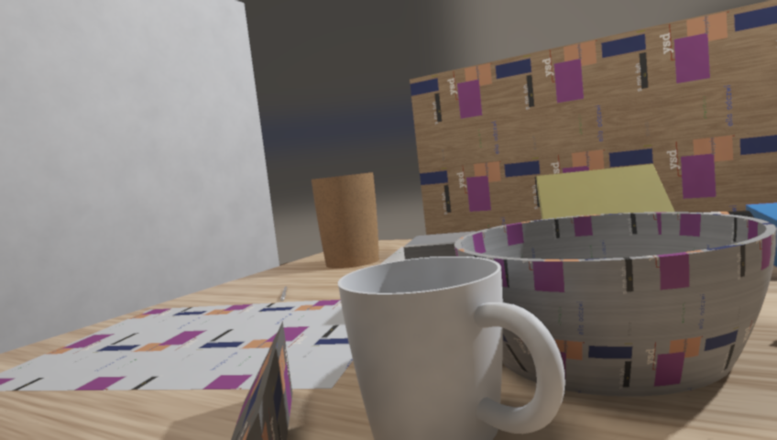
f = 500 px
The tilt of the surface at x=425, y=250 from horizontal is 89 deg.
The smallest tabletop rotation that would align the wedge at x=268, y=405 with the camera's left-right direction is 82 deg.
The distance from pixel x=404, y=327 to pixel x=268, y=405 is 0.06 m.
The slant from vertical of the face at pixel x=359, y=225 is 3 deg.
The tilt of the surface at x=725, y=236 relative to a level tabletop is 82 deg.
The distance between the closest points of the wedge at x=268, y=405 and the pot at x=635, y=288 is 0.11 m.
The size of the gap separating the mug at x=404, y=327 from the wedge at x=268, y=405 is 0.04 m.
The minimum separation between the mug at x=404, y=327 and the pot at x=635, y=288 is 0.01 m.
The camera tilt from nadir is 85 deg.
